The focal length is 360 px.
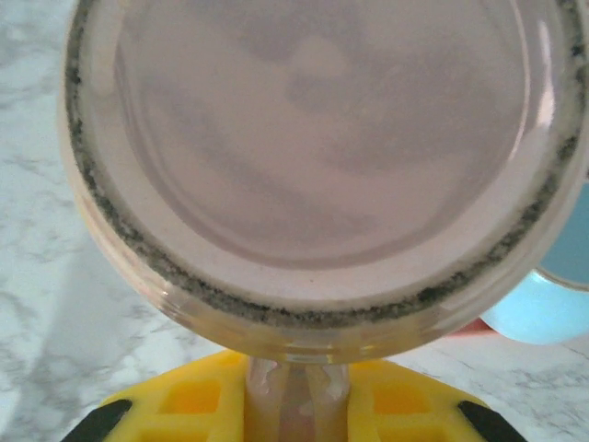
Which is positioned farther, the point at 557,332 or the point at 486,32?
the point at 557,332

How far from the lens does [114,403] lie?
6.1cm

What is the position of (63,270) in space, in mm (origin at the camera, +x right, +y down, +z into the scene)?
(-260, 52, 404)

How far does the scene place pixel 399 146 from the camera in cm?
6.1

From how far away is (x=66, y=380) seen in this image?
37.0 cm

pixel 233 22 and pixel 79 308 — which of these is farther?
pixel 79 308

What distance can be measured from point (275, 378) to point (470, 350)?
24.7 centimetres

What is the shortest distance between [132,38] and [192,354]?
0.316 m

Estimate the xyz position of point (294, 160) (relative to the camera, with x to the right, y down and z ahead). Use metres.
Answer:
(0.000, -0.011, 0.061)

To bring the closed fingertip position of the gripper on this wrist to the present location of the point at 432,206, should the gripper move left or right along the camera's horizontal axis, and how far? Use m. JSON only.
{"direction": "right", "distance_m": 0.022}

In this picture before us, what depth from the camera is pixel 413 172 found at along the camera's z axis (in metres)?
0.060

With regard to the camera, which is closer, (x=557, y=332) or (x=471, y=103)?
(x=471, y=103)

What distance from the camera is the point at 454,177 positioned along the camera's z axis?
0.195 feet

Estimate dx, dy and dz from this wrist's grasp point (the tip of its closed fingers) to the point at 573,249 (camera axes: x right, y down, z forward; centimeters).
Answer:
(12.4, -2.5, 6.6)

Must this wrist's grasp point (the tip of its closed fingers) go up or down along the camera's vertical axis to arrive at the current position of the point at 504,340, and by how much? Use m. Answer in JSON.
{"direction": "down", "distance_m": 0.047}

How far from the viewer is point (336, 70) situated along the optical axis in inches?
2.49

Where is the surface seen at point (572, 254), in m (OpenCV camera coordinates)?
(0.123, 0.014, 0.159)

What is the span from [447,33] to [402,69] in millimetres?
10

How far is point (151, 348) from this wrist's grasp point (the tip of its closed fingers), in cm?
30.1

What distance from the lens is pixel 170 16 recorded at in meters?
0.065

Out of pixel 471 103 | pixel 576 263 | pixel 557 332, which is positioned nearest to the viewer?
pixel 471 103

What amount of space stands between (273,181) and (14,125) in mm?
582

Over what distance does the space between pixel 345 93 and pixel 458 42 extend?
0.022 meters

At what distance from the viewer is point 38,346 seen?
0.392 m

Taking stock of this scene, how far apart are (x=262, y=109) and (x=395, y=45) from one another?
2.6cm

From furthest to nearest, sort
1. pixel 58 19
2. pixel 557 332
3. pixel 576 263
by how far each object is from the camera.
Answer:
pixel 58 19, pixel 557 332, pixel 576 263

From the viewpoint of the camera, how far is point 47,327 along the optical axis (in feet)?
1.290
